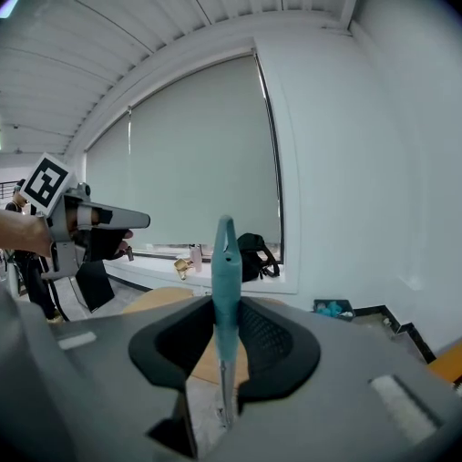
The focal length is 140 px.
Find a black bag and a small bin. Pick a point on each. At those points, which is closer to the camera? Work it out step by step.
Black bag: pixel (250, 243), depth ≈ 99.1 cm
Small bin: pixel (343, 303), depth ≈ 70.4 cm
Depths: 70.4 < 99.1
Closer: small bin
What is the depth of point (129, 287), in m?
1.700
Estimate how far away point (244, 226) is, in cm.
118.7
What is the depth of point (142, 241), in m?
1.639
